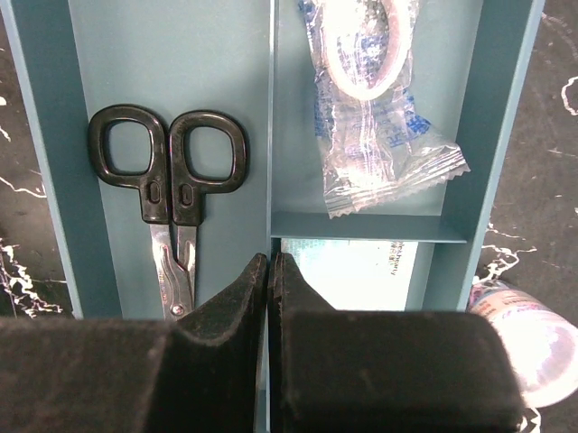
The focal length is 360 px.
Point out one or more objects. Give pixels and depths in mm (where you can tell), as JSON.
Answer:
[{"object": "white card", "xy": [352, 271], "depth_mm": 155}, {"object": "clear wrapped packet", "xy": [369, 109]}]

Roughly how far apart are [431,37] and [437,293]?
0.10m

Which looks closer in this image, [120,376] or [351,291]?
[120,376]

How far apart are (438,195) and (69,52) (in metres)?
0.15

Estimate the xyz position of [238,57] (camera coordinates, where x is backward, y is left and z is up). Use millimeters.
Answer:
(-132, 19, 61)

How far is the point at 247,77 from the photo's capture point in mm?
134

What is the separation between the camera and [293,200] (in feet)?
0.48

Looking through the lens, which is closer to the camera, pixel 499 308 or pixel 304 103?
pixel 304 103

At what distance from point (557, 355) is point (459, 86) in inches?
6.60

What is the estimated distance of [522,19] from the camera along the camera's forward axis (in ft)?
0.35

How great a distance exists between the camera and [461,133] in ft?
0.44

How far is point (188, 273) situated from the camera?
15.9 centimetres

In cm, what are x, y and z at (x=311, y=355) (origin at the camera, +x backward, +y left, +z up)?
(-3.4, -0.2, -1.3)

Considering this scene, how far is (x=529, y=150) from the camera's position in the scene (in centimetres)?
22.2

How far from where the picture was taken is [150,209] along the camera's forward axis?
146 millimetres

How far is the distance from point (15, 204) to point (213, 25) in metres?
0.19

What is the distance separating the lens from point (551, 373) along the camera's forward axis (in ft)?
0.66

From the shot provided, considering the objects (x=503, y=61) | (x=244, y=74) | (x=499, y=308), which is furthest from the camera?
(x=499, y=308)
